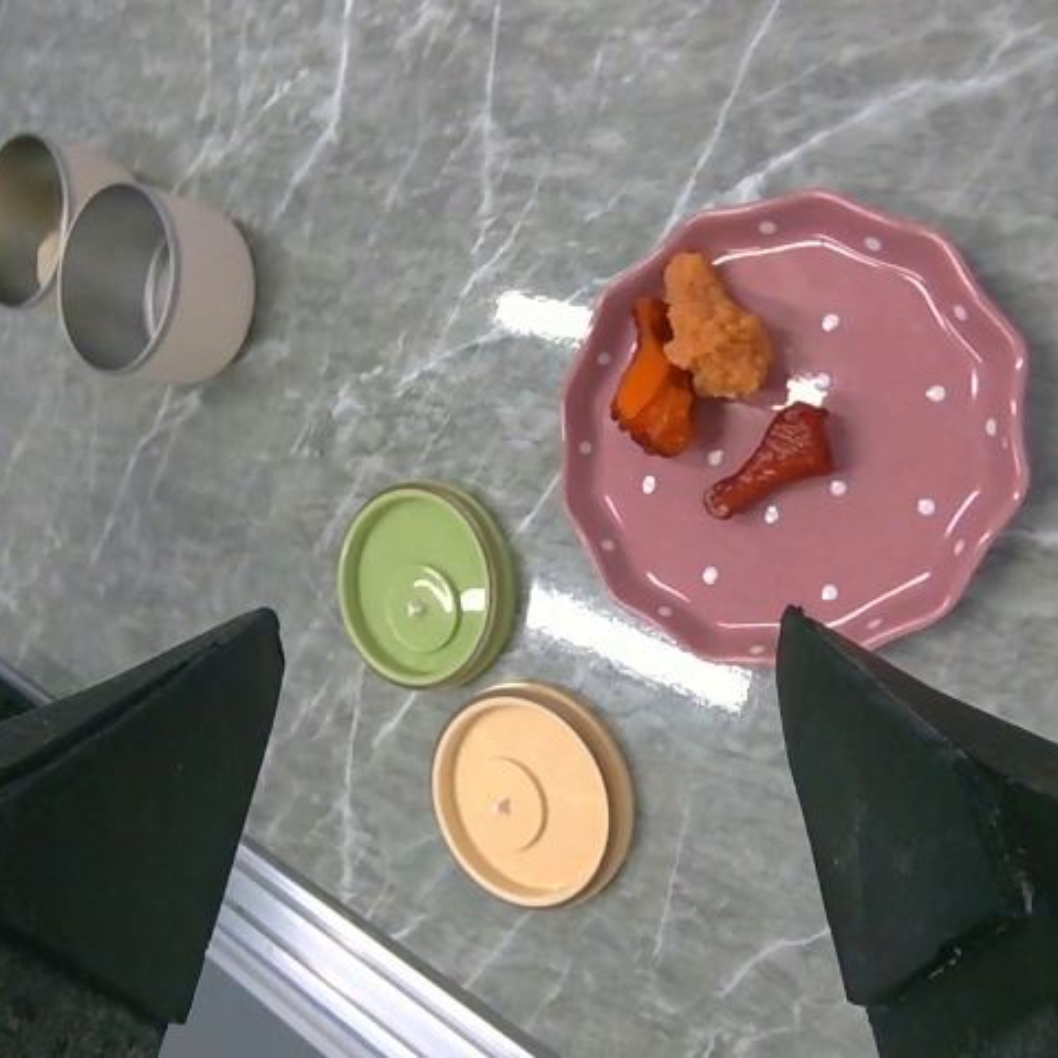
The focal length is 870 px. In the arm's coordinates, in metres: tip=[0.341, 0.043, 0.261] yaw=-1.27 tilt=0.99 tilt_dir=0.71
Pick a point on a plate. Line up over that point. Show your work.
Plate: pixel (913, 441)
Spot straight below the gripper: (848, 568)
Gap right in the picture ≈ 0.026 m
Gap up in the picture ≈ 0.051 m
Picture right, in the arm's axes = (cos(yaw), sin(yaw)) = (cos(-1.27), sin(-1.27)) = (0.296, -0.955)
Picture up, in the arm's axes = (-sin(yaw), cos(yaw)) = (0.955, 0.296)
Move = gap right × picture right + gap up × picture up = 0.026 × (0.296, -0.955) + 0.051 × (0.955, 0.296) = (0.056, -0.010) m
Target = tip + move = (0.341, 0.043) + (0.056, -0.010) = (0.397, 0.033) m
Length of the move = √(0.056² + (-0.010)²) = 0.057 m
Lined up before the move (within 0.02 m)? 0.057 ≥ 0.02, so no
